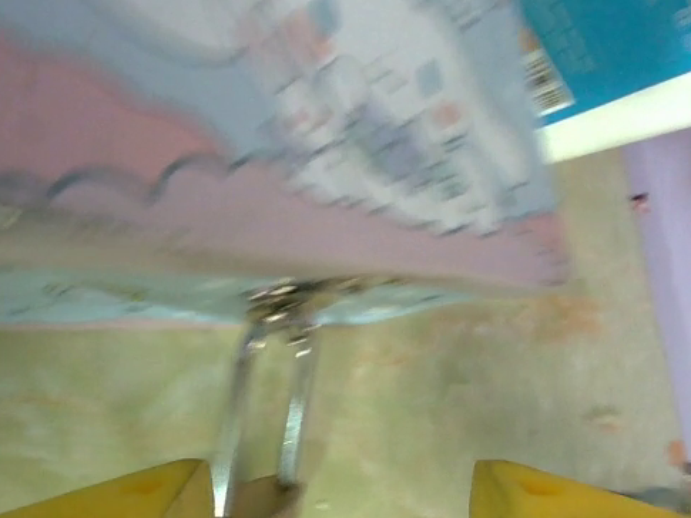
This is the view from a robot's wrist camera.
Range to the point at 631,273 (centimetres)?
Approx. 54.7cm.
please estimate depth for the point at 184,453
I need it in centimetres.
Approx. 13.8cm.
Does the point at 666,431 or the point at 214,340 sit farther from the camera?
The point at 666,431.
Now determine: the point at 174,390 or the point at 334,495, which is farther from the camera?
The point at 334,495.
